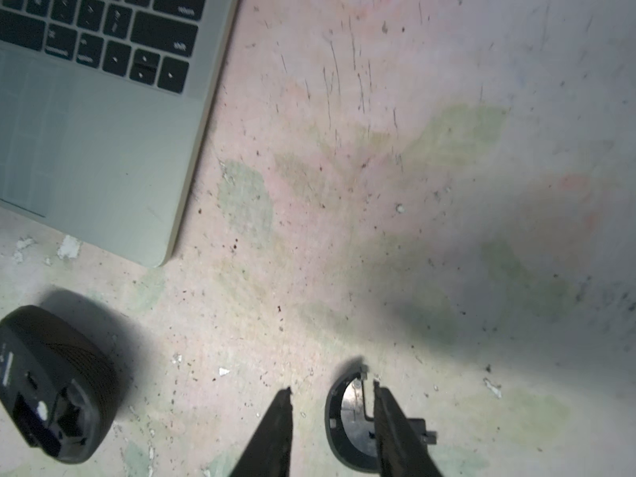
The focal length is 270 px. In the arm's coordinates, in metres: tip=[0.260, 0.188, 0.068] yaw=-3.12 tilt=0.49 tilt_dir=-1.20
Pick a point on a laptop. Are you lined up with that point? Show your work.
Laptop: pixel (78, 85)
Going straight down, the gripper lands at: (346, 343)
Gap right in the picture ≈ -0.166 m
Gap up in the picture ≈ 0.143 m
Picture right, in the arm's axes = (cos(yaw), sin(yaw)) = (cos(-3.12), sin(-3.12)) = (-1.000, -0.022)
Picture up, in the arm's axes = (-sin(yaw), cos(yaw)) = (0.022, -1.000)
Move = gap right * picture right + gap up * picture up = -0.166 * (-1.000, -0.022) + 0.143 * (0.022, -1.000) = (0.169, -0.139) m
Target = tip + move = (0.260, 0.188) + (0.169, -0.139) = (0.429, 0.049) m
Distance to move = sqrt(0.169^2 + (-0.139)^2) = 0.219 m
Lined up (within 0.02 m)? 0.219 >= 0.02, so no
